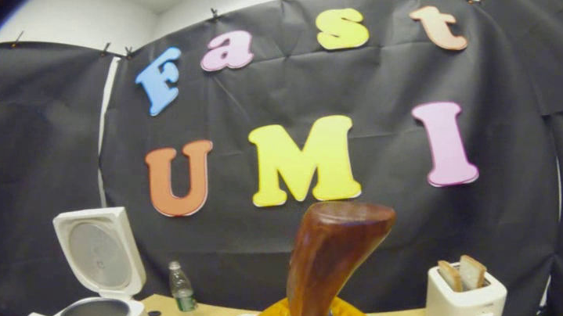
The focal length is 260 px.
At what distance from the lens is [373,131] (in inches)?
29.28

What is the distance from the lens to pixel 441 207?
2.021ft

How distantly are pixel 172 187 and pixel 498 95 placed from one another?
48.84 inches

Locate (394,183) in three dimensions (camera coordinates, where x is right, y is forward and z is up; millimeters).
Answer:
(333, 683, -78)

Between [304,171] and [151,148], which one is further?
[151,148]

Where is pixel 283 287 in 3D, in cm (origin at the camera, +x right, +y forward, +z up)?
(-0.1, 72.8, -48.5)

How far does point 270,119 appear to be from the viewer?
0.869 m

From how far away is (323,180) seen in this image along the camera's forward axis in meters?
0.766

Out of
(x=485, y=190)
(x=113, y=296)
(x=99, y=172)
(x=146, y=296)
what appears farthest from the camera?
(x=99, y=172)

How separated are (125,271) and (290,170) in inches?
23.10

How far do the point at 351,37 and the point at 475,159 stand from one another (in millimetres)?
662

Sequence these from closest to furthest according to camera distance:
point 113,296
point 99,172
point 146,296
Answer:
point 113,296
point 146,296
point 99,172

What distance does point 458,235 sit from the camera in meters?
0.580

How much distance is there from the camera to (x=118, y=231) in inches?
16.69

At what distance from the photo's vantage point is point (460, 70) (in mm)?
668

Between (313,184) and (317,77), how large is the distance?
433 millimetres

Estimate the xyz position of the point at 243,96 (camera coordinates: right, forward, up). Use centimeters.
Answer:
(-14.3, 91.1, 26.4)

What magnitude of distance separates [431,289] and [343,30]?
3.305 feet

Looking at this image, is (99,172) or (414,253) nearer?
(414,253)

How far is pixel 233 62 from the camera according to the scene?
93.1 cm

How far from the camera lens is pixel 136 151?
0.916 metres

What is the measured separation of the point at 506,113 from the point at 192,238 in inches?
48.39

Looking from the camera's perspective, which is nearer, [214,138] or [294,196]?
[294,196]
